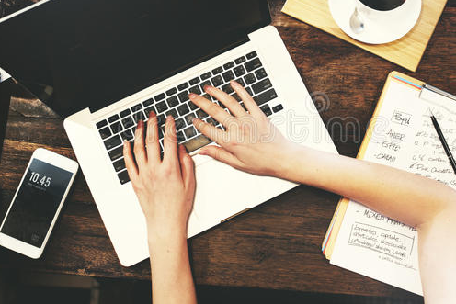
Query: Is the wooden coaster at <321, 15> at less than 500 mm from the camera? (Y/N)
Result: N
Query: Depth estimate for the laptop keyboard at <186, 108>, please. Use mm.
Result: 729
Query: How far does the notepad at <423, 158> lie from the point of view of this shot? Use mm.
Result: 733
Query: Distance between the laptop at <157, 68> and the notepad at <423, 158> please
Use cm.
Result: 43
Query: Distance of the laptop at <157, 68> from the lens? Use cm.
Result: 70
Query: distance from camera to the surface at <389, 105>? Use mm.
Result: 744
